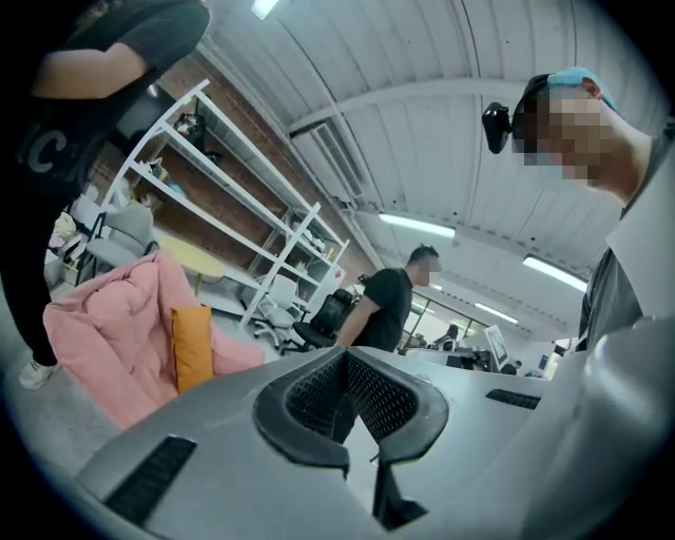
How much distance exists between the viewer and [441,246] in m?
3.034

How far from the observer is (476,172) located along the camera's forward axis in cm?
129.7

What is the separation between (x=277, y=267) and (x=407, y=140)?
7.758 ft

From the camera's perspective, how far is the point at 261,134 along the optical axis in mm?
1832

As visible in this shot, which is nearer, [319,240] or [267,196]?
[267,196]

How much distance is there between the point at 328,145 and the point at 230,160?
1.400m

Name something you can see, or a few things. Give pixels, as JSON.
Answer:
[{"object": "pillow", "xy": [192, 345]}]

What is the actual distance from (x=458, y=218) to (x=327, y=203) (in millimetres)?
2516

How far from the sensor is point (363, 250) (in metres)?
4.945

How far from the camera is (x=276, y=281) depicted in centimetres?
229.0

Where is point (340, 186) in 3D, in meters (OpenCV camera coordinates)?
(0.009, -1.477, 2.609)

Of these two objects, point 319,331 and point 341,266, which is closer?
point 319,331

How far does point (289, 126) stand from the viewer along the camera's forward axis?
194.8 centimetres

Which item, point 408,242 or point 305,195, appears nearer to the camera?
point 305,195

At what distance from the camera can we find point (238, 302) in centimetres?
219.9

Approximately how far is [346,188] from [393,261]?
2867mm

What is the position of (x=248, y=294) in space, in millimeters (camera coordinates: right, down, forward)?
(-1571, 424, 2519)

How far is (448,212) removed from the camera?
6.966ft
